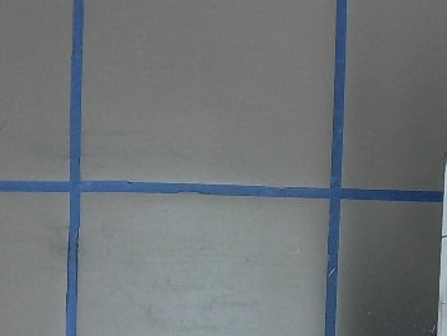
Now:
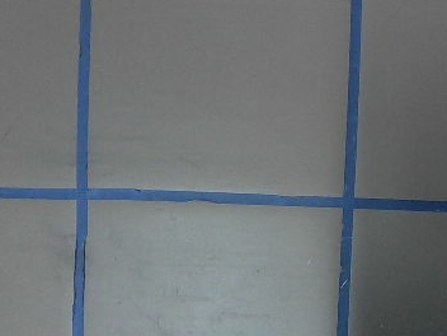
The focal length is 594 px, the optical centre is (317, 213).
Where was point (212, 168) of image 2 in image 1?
[203, 160]
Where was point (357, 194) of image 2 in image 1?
[344, 184]
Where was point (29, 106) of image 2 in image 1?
[24, 101]
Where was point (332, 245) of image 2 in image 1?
[319, 234]
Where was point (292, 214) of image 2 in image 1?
[281, 205]
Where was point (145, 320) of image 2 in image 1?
[137, 309]
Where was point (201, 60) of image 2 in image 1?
[191, 55]
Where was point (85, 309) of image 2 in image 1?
[78, 299]
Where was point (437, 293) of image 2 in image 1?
[422, 281]
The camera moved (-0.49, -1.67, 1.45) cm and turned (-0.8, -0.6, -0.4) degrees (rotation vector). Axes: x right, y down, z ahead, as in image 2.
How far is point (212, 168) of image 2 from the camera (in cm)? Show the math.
In image 1: (203, 160)
Lens distortion: small
With the camera's turn undone = (203, 160) rotated by (0.8, 0.6, 0.4) degrees = (210, 151)
Disparity in y = 151 - 168 = -17 px
Pixels from centre = 151 - 213 = -62 px
Depth = (focal length * move down - pixels from centre * move ahead) / disparity = (594 * (-1.67) - (-62) * 1.45) / (-17) = (-991.98 - (-89.9)) / (-17) = -902.08 / (-17) = 53.1 cm
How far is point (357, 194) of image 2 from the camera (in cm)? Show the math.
In image 1: (344, 184)
Lens distortion: small
With the camera's turn undone = (344, 184) rotated by (0.8, 0.6, 0.4) degrees = (350, 176)
Disparity in y = 176 - 194 = -18 px
Pixels from centre = 176 - 213 = -37 px
Depth = (focal length * move down - pixels from centre * move ahead) / disparity = (594 * (-1.67) - (-37) * 1.45) / (-18) = (-991.98 - (-53.65)) / (-18) = -938.33 / (-18) = 52.1 cm
